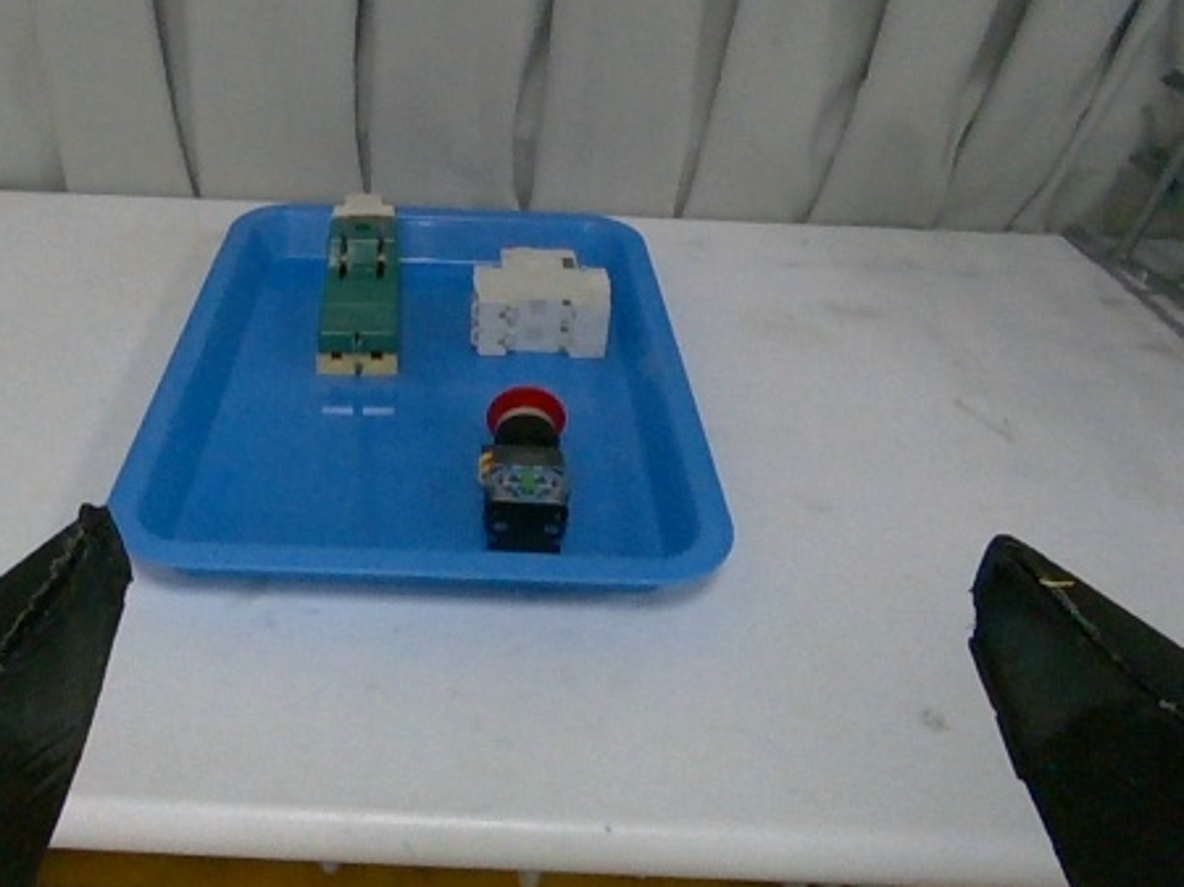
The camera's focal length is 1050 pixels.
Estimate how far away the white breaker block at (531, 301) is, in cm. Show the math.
Real span ≈ 7.5 cm
Edges: (475, 300), (609, 304)
Span in the image = √((609 − 475)² + (304 − 300)²) = 134 px
Distance from the camera = focal length × real span / span in the image = 1050 × 7.5 / 134 = 58.8 cm
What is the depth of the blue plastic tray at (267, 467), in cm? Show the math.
Real span ≈ 26.4 cm
Edges: (158, 386), (694, 406)
Span in the image = √((694 − 158)² + (406 − 386)²) = 536 px
Distance from the camera = focal length × real span / span in the image = 1050 × 26.4 / 536 = 51.7 cm
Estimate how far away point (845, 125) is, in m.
0.71
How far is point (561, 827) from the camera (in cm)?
35.8
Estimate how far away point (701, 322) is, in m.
0.65
